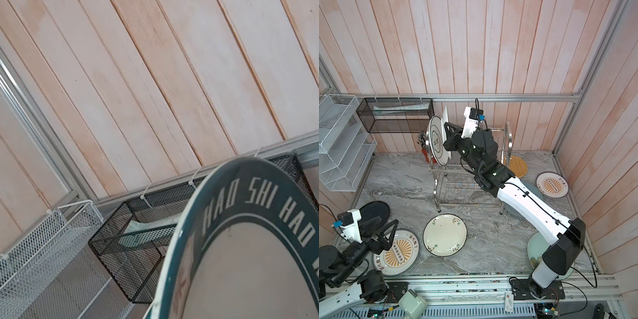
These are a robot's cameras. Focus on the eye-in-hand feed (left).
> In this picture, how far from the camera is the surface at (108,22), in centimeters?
55.8 cm
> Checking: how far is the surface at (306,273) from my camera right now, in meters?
0.187 m
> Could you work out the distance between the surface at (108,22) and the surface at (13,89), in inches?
10.3 in
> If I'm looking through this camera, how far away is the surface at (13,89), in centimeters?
70.0 cm
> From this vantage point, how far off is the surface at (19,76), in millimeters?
718 mm
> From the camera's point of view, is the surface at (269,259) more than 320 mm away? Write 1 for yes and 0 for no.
0
